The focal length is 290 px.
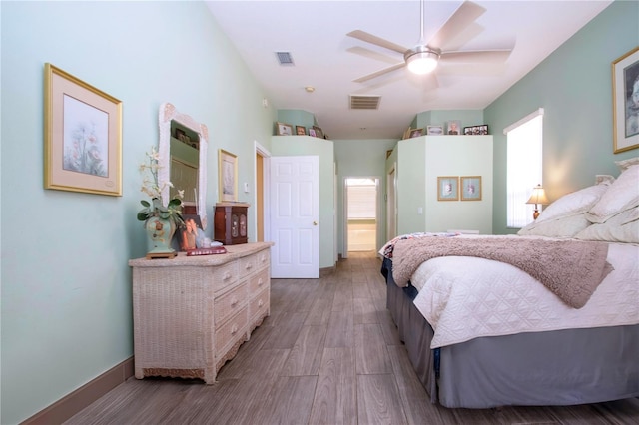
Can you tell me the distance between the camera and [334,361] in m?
2.05

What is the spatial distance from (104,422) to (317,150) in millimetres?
4486

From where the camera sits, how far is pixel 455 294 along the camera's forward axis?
1.36 metres

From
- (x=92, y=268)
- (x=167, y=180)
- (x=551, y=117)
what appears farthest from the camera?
(x=551, y=117)

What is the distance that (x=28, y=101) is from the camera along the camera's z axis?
4.07 feet

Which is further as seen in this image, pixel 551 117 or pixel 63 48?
pixel 551 117

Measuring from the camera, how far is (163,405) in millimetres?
1569

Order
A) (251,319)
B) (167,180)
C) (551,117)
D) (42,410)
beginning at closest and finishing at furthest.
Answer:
(42,410)
(167,180)
(251,319)
(551,117)

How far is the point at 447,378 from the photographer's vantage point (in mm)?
1393

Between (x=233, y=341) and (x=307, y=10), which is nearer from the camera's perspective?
(x=233, y=341)

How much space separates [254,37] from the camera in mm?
3164

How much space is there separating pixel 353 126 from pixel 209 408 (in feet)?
19.1

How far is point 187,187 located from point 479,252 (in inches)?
84.3

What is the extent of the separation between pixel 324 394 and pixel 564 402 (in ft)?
3.95

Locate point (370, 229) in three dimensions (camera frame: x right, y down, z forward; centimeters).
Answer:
(172, 59, 980)

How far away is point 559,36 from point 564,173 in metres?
1.48

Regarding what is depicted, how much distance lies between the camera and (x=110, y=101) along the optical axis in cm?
164

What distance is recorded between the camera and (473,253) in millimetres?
1582

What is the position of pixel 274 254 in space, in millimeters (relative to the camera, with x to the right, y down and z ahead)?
(-777, 726, 5000)

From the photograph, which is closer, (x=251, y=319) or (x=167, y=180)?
(x=167, y=180)

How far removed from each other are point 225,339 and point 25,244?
1185mm

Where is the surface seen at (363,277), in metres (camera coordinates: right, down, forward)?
(0.76, 1.11, 4.97)

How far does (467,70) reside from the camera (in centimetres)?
362
